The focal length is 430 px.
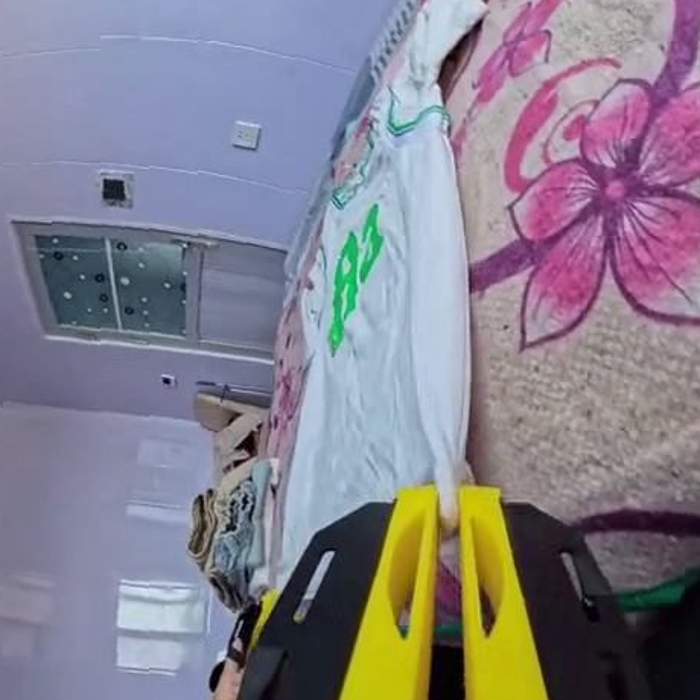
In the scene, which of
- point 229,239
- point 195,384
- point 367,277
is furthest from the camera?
point 195,384

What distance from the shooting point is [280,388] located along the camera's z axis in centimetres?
124.8

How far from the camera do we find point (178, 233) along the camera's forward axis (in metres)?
2.01

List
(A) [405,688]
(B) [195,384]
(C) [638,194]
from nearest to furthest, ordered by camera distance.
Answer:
1. (A) [405,688]
2. (C) [638,194]
3. (B) [195,384]

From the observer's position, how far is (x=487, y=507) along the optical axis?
0.321ft

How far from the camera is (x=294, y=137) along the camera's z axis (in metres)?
1.65

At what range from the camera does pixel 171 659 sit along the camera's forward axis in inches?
85.56

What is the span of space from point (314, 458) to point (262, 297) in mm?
1883

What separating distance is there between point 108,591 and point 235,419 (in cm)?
143.9

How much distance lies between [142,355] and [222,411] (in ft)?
2.17

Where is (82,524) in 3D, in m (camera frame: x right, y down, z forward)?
(-1.902, 1.018, 2.560)

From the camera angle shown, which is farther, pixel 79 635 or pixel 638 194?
pixel 79 635

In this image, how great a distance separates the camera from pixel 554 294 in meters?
0.17

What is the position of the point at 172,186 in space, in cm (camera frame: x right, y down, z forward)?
(-76.5, -73.0, 180.5)

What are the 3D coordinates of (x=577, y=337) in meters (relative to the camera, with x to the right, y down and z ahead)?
(0.089, -0.009, 0.158)

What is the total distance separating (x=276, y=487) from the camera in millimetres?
987

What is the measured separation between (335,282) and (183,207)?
1.49 metres

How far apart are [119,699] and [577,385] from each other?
10.210ft

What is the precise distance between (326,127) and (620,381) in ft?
5.64

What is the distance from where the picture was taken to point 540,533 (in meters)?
0.08

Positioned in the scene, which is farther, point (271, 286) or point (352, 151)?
point (271, 286)

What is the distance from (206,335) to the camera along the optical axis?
2593mm

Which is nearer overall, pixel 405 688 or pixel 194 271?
pixel 405 688
